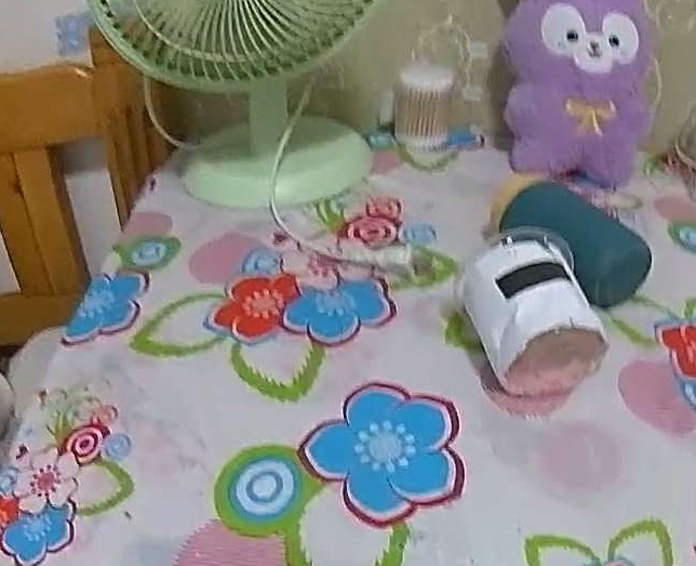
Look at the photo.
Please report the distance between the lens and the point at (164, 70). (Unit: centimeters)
Roughly 46.3 cm.
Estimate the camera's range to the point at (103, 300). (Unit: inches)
Looks like 17.9 in.
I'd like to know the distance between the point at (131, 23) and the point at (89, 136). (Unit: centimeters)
The distance is about 25.2 cm.
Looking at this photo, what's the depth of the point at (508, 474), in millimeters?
It's 319 mm away.
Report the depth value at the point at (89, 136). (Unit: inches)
25.7 in.
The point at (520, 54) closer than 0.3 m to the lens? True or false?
False
